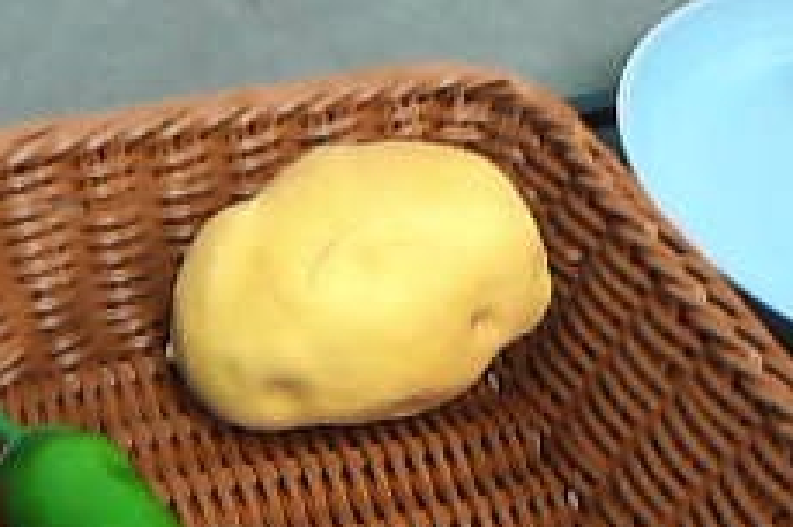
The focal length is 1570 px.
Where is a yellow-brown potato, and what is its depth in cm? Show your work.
Pixel: (351, 292)
Edges: (176, 300), (545, 264)
Span in pixels = √((545 - 176)² + (300 - 264)²) = 371 px
Actual span ≈ 8.7 cm
Depth = focal length · actual span / span in pixels = 1570 · 8.7 / 371 = 36.8 cm
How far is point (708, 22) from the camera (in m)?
0.51
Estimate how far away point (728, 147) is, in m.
0.49
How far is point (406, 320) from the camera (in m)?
0.35
